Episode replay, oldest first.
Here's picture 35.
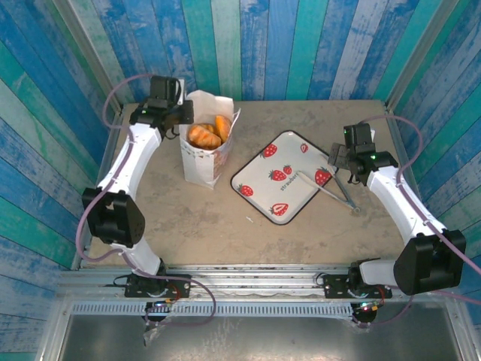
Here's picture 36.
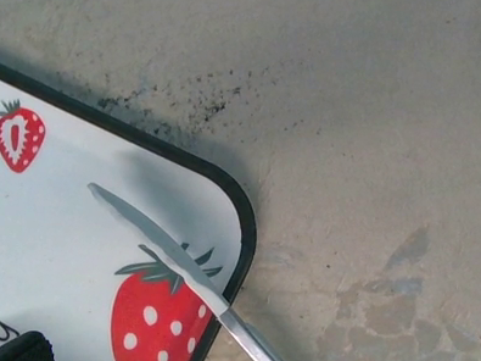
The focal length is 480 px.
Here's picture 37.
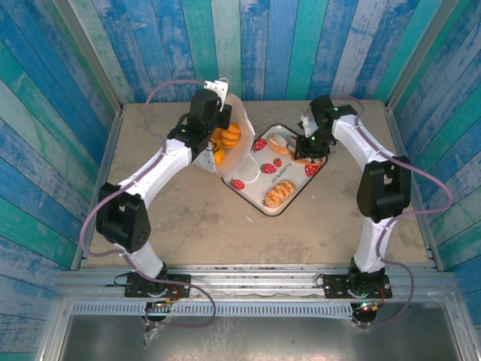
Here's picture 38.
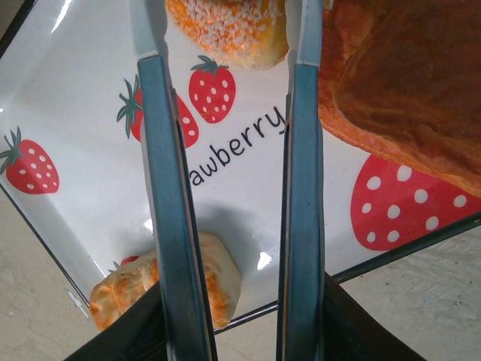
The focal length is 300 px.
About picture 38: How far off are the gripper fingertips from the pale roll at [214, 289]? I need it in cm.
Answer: 9.2
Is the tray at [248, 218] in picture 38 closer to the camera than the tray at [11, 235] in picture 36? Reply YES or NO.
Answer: YES
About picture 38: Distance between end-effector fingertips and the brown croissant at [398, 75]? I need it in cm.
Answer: 9.5
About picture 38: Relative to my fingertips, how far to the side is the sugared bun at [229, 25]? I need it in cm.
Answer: left: 0.7
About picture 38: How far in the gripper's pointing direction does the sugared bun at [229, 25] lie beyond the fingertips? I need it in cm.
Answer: 6.9
